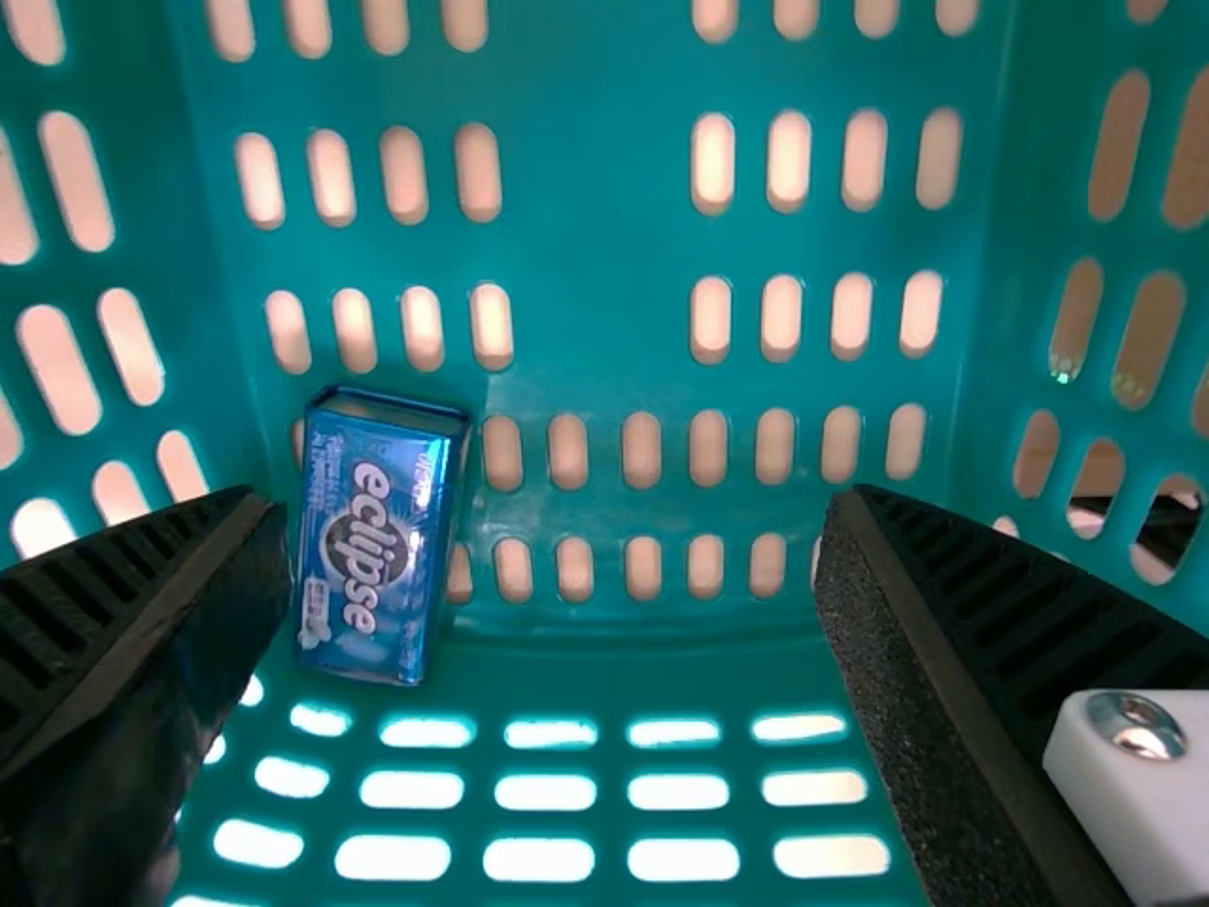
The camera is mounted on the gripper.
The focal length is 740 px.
The real-world width of the blue box at (384, 462) is close to 39 mm.
The estimate for the length of the blue box at (384, 462) is 79 mm.
The distance from the camera to the basket at (732, 259) comes out to 183 mm.
